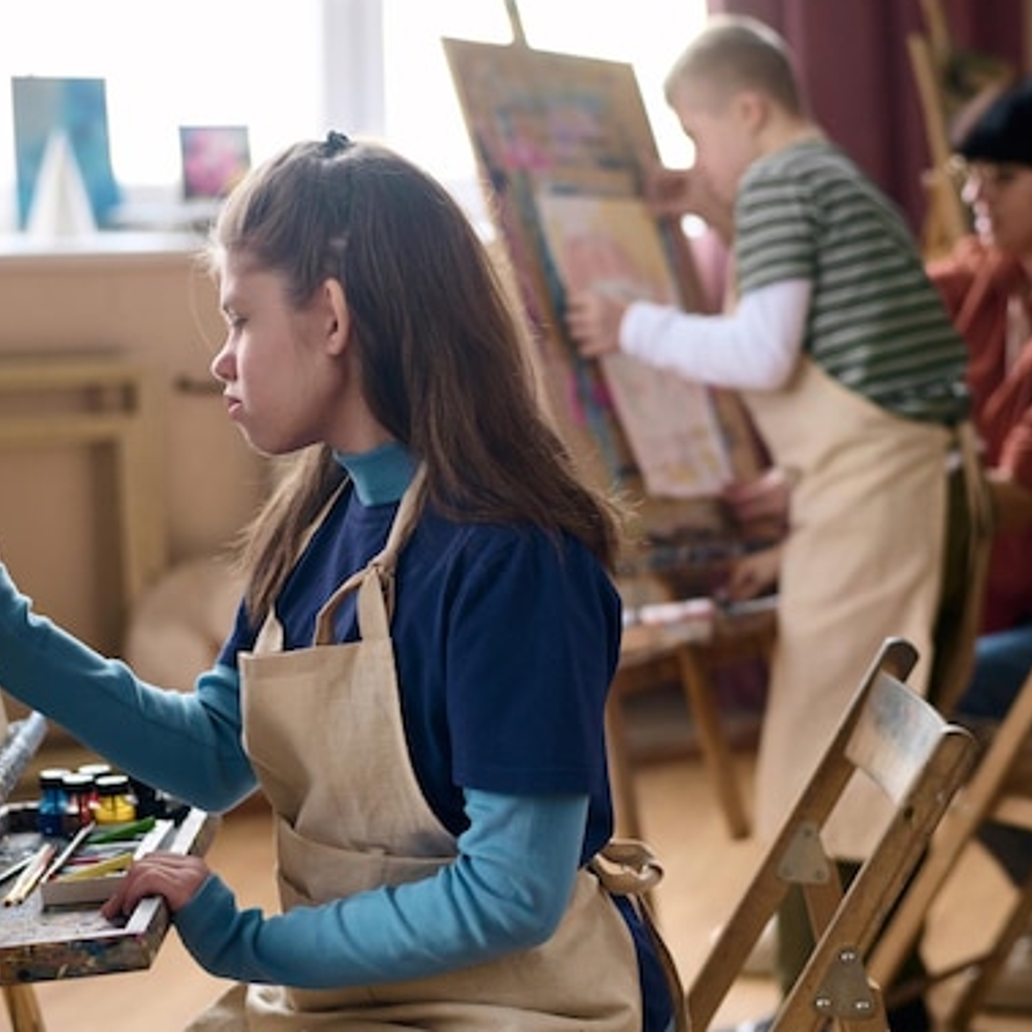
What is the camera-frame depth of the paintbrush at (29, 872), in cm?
151.8
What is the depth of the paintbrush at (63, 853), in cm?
156.5
